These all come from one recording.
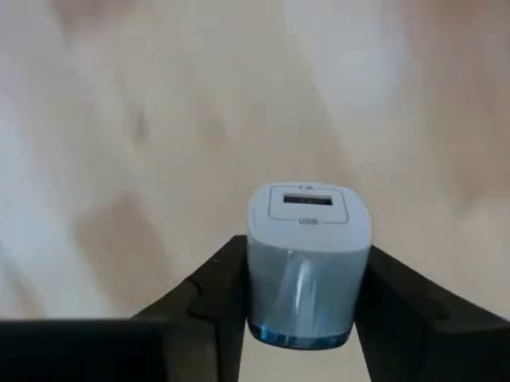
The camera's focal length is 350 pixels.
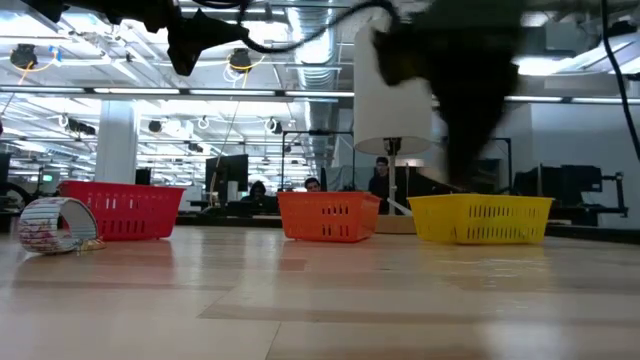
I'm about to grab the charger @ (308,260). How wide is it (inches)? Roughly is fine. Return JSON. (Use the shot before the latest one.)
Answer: {"estimate_in": 1}
